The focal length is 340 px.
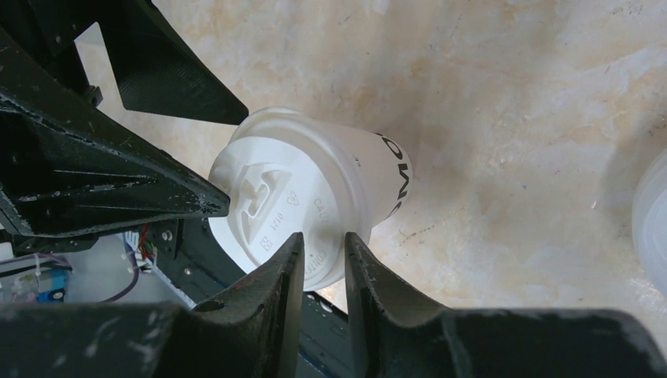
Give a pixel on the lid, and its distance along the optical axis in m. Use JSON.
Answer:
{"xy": [268, 205], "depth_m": 0.160}

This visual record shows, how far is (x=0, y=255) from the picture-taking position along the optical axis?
1.130 feet

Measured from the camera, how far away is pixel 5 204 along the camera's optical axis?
12.6 cm

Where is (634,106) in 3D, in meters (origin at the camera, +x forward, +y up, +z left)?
(0.172, 0.043, -0.154)

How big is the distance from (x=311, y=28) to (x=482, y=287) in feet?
0.778

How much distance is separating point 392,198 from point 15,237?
14.75 inches

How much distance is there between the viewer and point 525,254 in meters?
0.210

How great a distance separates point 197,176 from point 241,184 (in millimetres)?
21

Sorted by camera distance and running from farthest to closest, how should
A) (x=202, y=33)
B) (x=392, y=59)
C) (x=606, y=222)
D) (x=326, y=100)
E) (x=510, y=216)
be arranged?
(x=202, y=33)
(x=326, y=100)
(x=392, y=59)
(x=510, y=216)
(x=606, y=222)

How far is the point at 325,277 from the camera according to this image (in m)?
0.156

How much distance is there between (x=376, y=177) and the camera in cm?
17.8

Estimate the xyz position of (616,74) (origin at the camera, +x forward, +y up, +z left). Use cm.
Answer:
(17.5, 6.1, -14.7)

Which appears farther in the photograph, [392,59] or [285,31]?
[285,31]

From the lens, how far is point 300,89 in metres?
0.295

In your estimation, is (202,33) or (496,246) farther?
(202,33)

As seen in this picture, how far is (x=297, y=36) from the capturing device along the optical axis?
0.290 m

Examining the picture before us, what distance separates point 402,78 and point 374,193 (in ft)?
0.370

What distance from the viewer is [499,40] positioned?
0.203 meters
